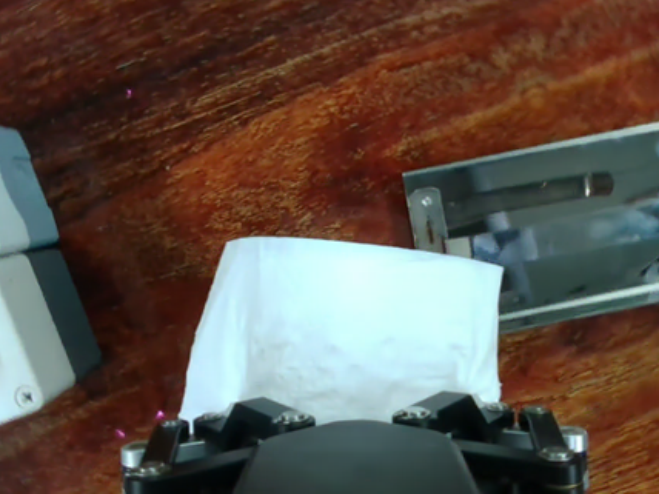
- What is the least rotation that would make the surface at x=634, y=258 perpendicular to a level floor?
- roughly 89 deg
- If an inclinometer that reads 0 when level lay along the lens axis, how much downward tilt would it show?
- roughly 84 deg
